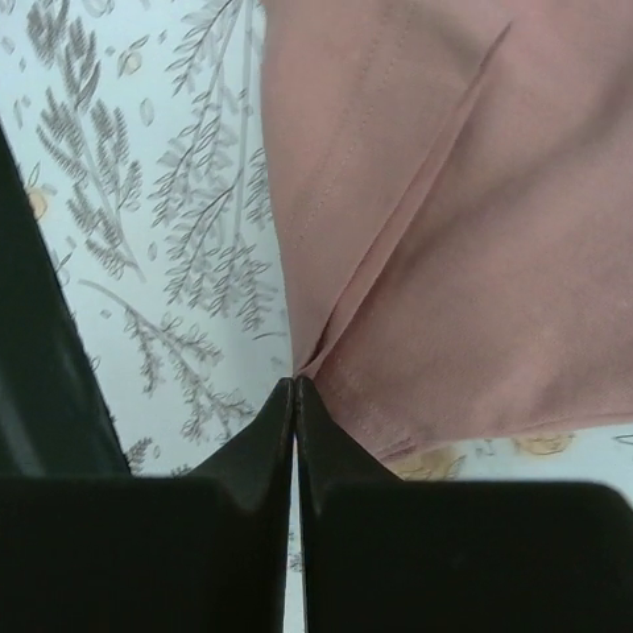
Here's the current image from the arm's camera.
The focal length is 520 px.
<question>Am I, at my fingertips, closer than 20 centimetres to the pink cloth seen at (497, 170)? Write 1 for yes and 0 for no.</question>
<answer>1</answer>
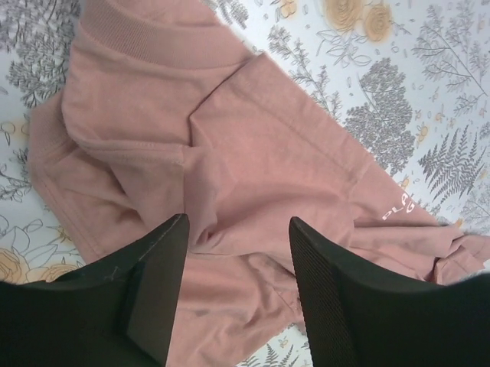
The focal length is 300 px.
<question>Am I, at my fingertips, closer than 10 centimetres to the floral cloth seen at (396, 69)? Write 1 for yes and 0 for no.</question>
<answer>0</answer>
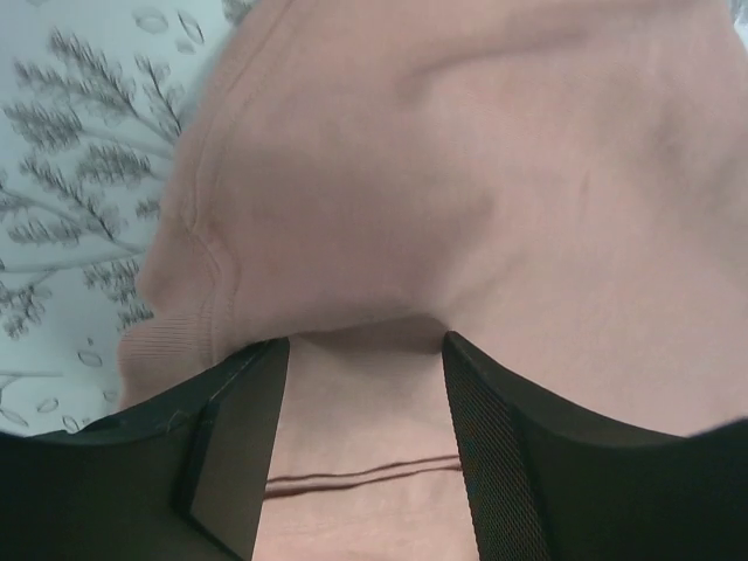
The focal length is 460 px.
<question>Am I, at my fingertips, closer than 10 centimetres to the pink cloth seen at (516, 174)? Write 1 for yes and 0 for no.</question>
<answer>1</answer>
